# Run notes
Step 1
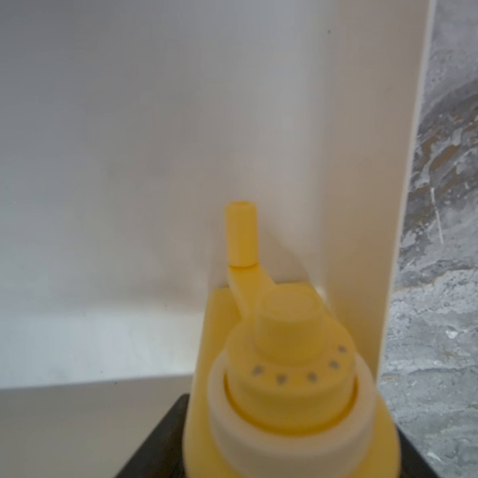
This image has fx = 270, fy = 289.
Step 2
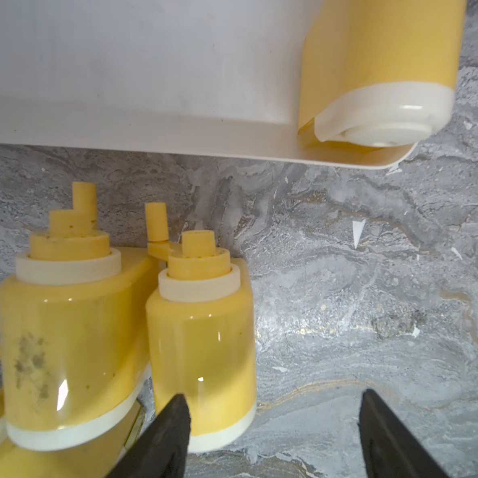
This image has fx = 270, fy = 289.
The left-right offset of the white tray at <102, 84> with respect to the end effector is 3.8 inches left.
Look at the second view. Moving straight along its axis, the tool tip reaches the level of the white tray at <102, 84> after 4.5 inches.
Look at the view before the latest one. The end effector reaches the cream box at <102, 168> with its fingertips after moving 2.4 inches left, 2.7 inches up and 1.4 inches forward.
